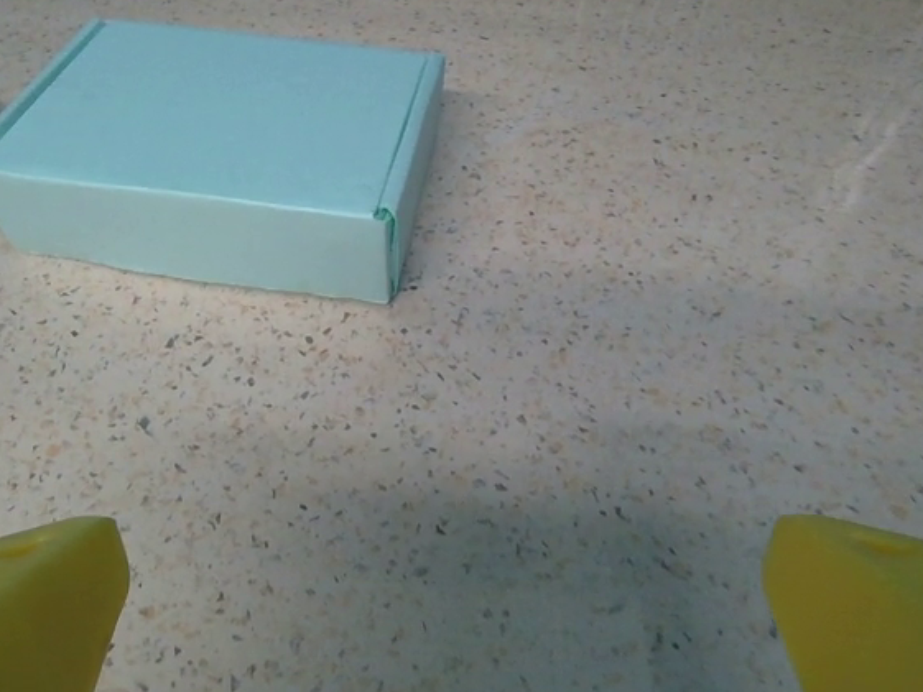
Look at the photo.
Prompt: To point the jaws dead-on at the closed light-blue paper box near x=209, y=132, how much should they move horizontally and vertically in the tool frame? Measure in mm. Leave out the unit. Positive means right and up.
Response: [-82, 28]

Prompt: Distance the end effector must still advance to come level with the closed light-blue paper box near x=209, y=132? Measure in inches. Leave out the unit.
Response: 6.5

